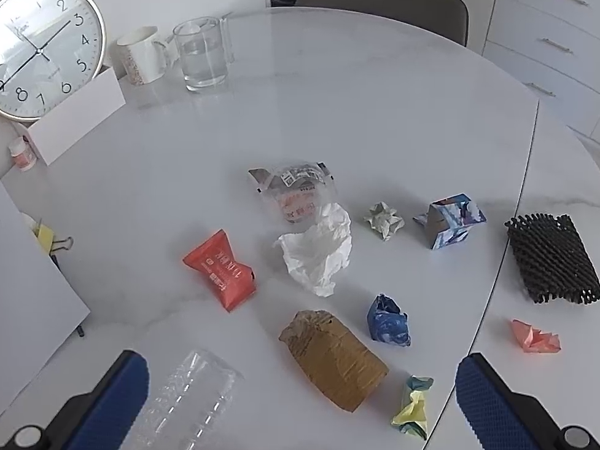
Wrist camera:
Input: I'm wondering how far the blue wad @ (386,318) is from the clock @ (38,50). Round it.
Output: approx 68 cm
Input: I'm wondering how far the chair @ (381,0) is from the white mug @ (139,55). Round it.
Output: approx 62 cm
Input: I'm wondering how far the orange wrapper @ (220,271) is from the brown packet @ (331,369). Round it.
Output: approx 15 cm
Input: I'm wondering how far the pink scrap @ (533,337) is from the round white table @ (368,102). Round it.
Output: approx 44 cm
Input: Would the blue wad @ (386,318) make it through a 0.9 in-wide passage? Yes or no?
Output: no
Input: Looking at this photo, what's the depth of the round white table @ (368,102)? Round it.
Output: Maybe 58 cm.
